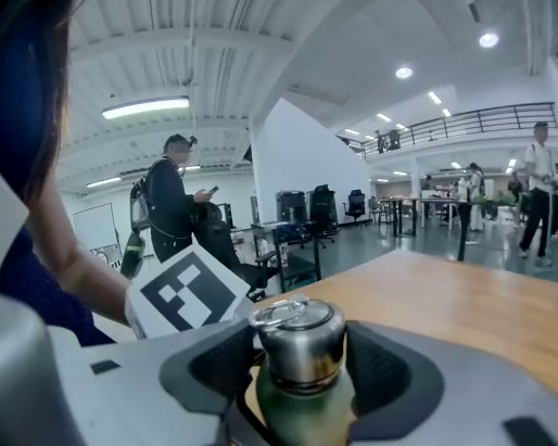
[request] Less than 0.2 meters between the lens and the spot at pixel (373, 297)?
[reply] No
[request] what is distance of the spot at pixel (353, 249) to the camera
Report lengths in meters. Leave out the unit.
[reply] 2.36
[request] If I'm looking through this camera, how far away is the spot at pixel (284, 371)? Report lengths in meters. Leave out the unit.
[reply] 0.06
[request] What's the camera's distance to the spot at pixel (380, 294)? Report lengths in meters. Leave out the unit.
[reply] 0.40
[request] Checking: how far is the spot at pixel (308, 264) from my camera right now? Report lengths in meters. Leave out the unit.
[reply] 1.80
[request] What's the camera's distance to the spot at pixel (438, 243)? Report lengths in meters. Leave out the unit.
[reply] 1.91
[request] How far does the camera sit from the spot at pixel (320, 96)? Report lengths in meters. Leave out the unit.
[reply] 3.12
